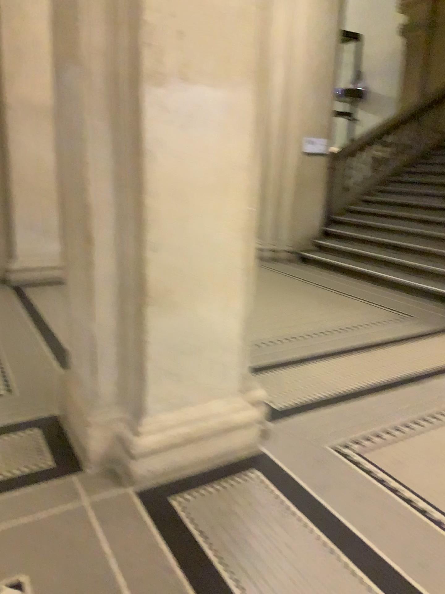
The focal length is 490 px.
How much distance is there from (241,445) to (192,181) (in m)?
1.32

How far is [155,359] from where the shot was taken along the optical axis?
7.37ft

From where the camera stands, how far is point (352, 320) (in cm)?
478

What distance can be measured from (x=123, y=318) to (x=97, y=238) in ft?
1.34

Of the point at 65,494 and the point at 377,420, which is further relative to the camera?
the point at 377,420

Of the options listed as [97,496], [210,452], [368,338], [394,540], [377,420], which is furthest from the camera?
[368,338]

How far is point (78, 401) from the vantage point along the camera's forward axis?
2.48m

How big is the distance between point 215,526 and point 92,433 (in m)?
0.75

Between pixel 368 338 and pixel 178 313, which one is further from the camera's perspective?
pixel 368 338

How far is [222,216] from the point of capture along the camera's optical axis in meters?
2.24

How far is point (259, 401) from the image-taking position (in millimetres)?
2777

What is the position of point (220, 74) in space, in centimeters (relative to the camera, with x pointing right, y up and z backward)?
(-1, 91, -208)

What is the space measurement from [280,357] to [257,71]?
218 centimetres

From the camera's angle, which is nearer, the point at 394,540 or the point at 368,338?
the point at 394,540

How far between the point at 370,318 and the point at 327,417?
2.18m

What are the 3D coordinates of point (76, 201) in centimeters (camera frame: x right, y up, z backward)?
(-62, 38, -212)

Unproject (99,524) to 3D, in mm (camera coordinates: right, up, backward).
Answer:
(-498, -955, -2016)

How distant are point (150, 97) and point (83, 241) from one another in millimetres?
667

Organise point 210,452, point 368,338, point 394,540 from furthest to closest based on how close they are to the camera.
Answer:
point 368,338, point 210,452, point 394,540

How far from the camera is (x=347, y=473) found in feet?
7.84

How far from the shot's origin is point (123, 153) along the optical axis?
7.04ft

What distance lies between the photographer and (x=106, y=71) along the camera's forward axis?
80.3 inches

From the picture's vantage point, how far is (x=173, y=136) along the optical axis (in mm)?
2037
